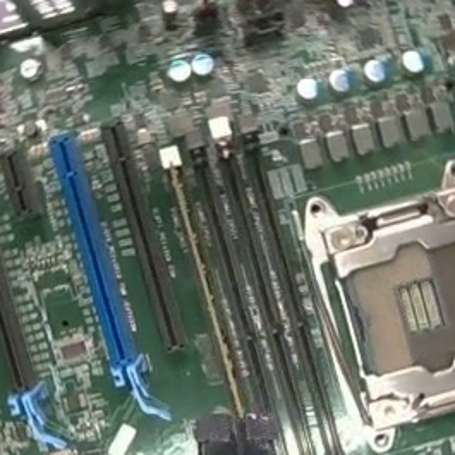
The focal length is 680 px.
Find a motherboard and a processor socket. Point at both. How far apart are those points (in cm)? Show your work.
Motherboard: at (162, 215), depth ≈ 26.8 cm
Processor socket: at (418, 277), depth ≈ 26.4 cm
Gap in the image plane ≈ 10.3 cm
Depth gap = 26.8 - 26.4 = 0.4 cm
Straight-line distance = √(gap in the image plane² + depth gap²) = √(10.3² + 0.4²) = 10.3 cm
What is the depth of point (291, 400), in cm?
26.5
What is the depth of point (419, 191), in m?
0.266
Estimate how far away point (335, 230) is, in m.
0.261
